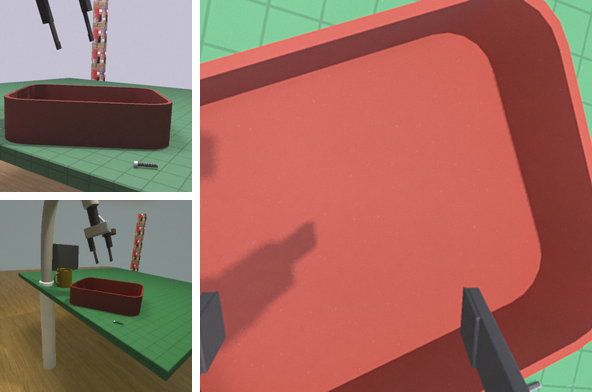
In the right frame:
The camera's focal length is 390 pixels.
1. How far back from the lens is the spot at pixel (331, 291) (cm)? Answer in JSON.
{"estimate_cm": 29.7}
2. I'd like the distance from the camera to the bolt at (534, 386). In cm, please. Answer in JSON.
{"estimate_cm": 35.9}
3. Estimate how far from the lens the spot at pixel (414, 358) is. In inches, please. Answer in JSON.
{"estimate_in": 12.3}
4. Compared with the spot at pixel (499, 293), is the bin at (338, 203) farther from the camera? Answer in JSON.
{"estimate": false}
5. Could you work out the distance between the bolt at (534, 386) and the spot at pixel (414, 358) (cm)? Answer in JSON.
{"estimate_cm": 12.8}
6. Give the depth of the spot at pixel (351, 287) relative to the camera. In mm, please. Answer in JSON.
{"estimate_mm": 301}
